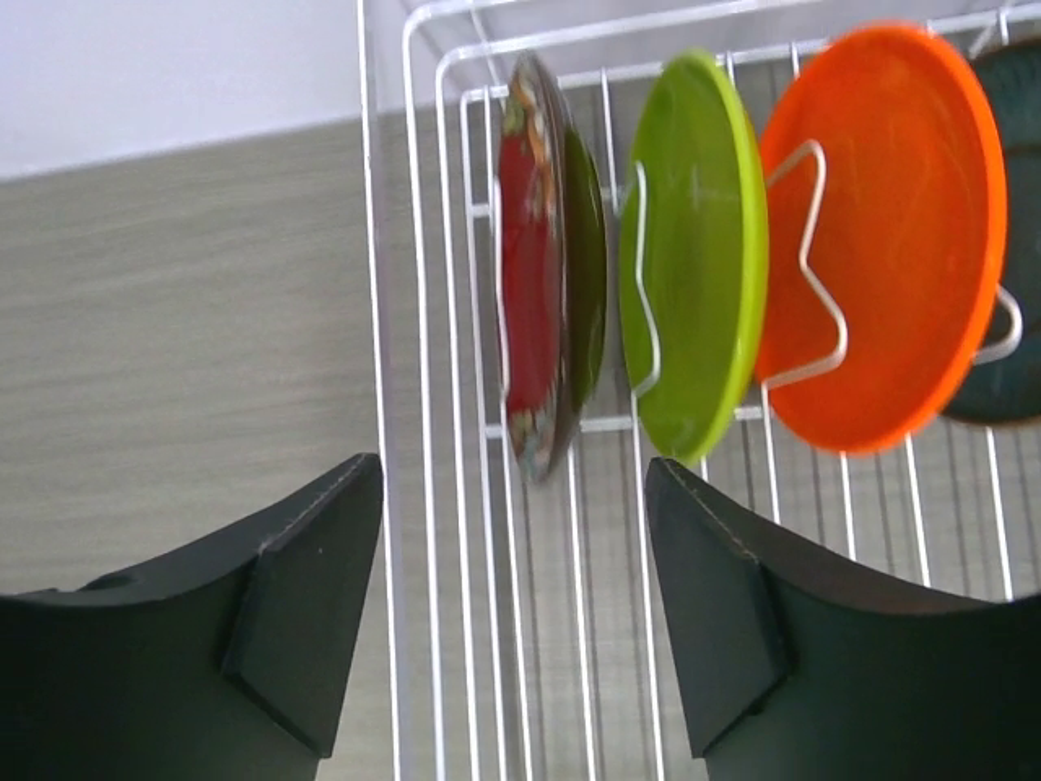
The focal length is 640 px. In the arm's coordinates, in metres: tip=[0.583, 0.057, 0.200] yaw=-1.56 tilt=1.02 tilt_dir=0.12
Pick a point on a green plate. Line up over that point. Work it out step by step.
Green plate: at (695, 147)
Where the gripper would land: (575, 472)
Error right in the image ≈ 0.050 m
Error up in the image ≈ 0.105 m
Image right, in the arm's axes = (cos(yaw), sin(yaw)) = (cos(-1.56), sin(-1.56)) = (0.011, -1.000)
Image up, in the arm's axes = (-sin(yaw), cos(yaw)) = (1.000, 0.011)
Move = error right * image right + error up * image up = 0.050 * (0.011, -1.000) + 0.105 * (1.000, 0.011) = (0.106, -0.049) m
Goal = tip + move = (0.583, 0.057) + (0.106, -0.049) = (0.689, 0.008) m
Distance to move = sqrt(0.106^2 + (-0.049)^2) = 0.117 m
Lined up before moving (within 0.02 m)? 0.117 >= 0.02, so no
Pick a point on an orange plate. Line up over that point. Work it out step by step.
Orange plate: at (908, 243)
Where the gripper would land: (575, 472)
Error right in the image ≈ 0.117 m
Error up in the image ≈ 0.072 m
Image right, in the arm's axes = (cos(yaw), sin(yaw)) = (cos(-1.56), sin(-1.56)) = (0.011, -1.000)
Image up, in the arm's axes = (-sin(yaw), cos(yaw)) = (1.000, 0.011)
Move = error right * image right + error up * image up = 0.117 * (0.011, -1.000) + 0.072 * (1.000, 0.011) = (0.073, -0.116) m
Goal = tip + move = (0.583, 0.057) + (0.073, -0.116) = (0.656, -0.059) m
Distance to move = sqrt(0.073^2 + (-0.116)^2) = 0.137 m
Lined up before moving (within 0.02 m)? 0.137 >= 0.02, so no
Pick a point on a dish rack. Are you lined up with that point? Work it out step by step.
Dish rack: at (532, 674)
Where the gripper would land: (575, 472)
Error right in the image ≈ -0.022 m
Error up in the image ≈ -0.099 m
Image right, in the arm's axes = (cos(yaw), sin(yaw)) = (cos(-1.56), sin(-1.56)) = (0.011, -1.000)
Image up, in the arm's axes = (-sin(yaw), cos(yaw)) = (1.000, 0.011)
Move = error right * image right + error up * image up = -0.022 * (0.011, -1.000) + (-0.099) * (1.000, 0.011) = (-0.099, 0.021) m
Goal = tip + move = (0.583, 0.057) + (-0.099, 0.021) = (0.484, 0.078) m
Distance to move = sqrt((-0.099)^2 + 0.021^2) = 0.101 m
Lined up (within 0.02 m)? 0.101 >= 0.02, so no
